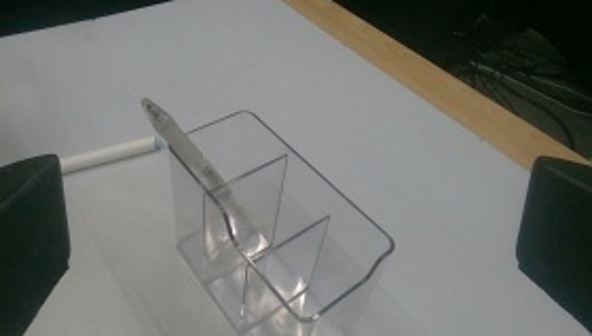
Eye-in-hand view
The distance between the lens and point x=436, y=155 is 44.8 cm.
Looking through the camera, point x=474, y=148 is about 46.3 cm away.
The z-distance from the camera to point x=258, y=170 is 26.8 cm.
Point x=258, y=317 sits 25.3 cm from the camera.
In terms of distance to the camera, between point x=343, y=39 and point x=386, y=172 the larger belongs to point x=343, y=39.
